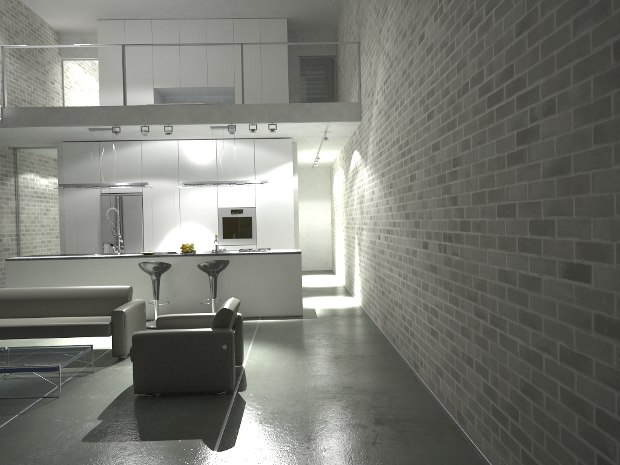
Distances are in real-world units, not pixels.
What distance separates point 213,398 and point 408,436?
1.67 meters

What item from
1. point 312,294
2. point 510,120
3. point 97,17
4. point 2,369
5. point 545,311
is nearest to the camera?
point 545,311

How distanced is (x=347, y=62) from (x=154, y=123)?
400 centimetres

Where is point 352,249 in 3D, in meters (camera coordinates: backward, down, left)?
(-10.27, 0.32, -0.80)

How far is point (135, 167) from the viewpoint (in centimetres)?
987

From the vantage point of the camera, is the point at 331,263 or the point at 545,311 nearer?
the point at 545,311

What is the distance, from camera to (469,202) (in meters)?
3.40

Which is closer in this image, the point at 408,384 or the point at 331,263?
the point at 408,384

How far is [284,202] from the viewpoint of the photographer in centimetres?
997

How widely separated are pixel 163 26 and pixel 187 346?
9565 millimetres

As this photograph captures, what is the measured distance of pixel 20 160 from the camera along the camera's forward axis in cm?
1044

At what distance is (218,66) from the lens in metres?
12.0

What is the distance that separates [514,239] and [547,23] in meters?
1.02

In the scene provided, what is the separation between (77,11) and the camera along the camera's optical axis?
11419mm

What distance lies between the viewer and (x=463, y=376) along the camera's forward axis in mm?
3600

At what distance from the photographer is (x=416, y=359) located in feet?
16.3

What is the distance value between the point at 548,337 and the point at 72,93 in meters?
12.9

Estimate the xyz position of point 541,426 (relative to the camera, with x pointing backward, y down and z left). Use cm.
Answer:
(-246, 89, -106)

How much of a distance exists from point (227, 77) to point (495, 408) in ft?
34.2

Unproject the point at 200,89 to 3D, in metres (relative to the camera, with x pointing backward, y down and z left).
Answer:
(-12.22, -3.25, 2.49)

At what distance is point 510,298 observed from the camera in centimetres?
279

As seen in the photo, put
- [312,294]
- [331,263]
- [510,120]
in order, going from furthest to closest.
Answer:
[331,263] > [312,294] > [510,120]
